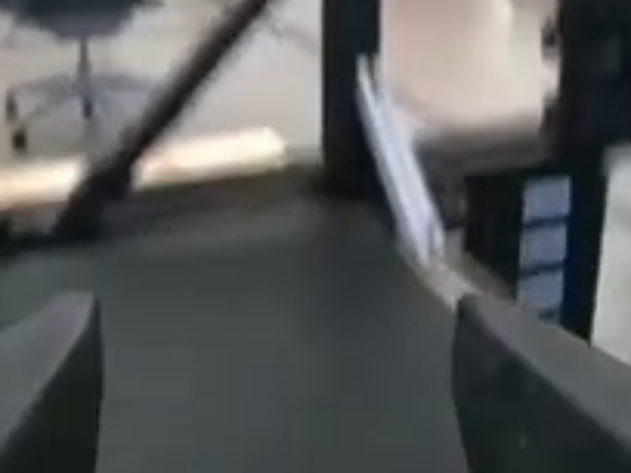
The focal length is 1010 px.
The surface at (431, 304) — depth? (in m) 0.640 metres
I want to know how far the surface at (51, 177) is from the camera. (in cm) 77.4 centimetres
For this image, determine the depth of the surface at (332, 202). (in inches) 30.7 inches
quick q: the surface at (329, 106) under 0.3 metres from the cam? No
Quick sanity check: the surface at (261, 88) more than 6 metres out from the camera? No
